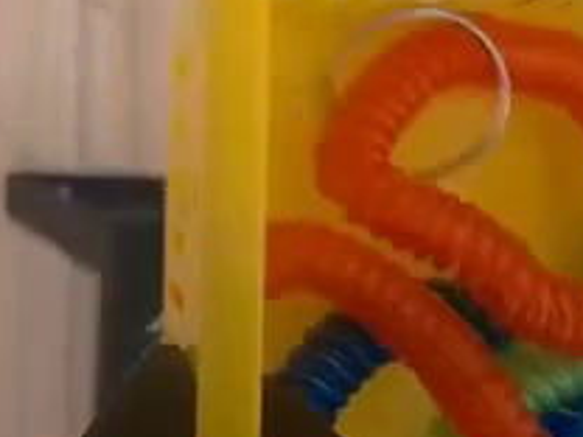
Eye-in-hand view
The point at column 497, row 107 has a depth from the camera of 14.8cm.
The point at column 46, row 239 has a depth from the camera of 31.6cm.
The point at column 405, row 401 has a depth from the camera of 14.0cm.
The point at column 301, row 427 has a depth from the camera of 8.3cm.
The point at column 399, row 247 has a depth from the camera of 13.3cm.
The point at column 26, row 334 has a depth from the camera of 32.1cm.
